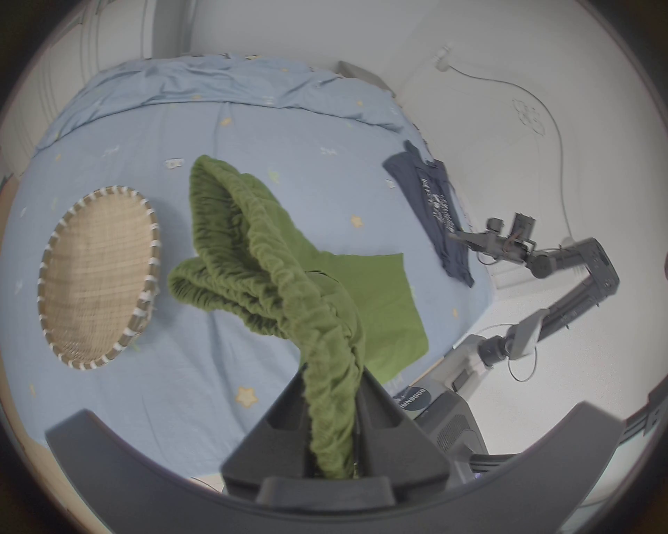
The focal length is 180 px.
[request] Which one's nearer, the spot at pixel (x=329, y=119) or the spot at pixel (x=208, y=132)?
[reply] spot at pixel (x=208, y=132)
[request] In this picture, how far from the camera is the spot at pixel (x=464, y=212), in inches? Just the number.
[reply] 31.6
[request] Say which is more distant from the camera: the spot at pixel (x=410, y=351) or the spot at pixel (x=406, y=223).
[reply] spot at pixel (x=406, y=223)
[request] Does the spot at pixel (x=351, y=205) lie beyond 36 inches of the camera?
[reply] No
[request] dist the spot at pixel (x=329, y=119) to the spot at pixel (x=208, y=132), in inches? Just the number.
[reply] 16.4
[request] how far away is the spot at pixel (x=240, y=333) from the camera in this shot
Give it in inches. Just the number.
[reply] 10.5
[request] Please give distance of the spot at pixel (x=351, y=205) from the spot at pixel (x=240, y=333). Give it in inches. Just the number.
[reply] 15.0
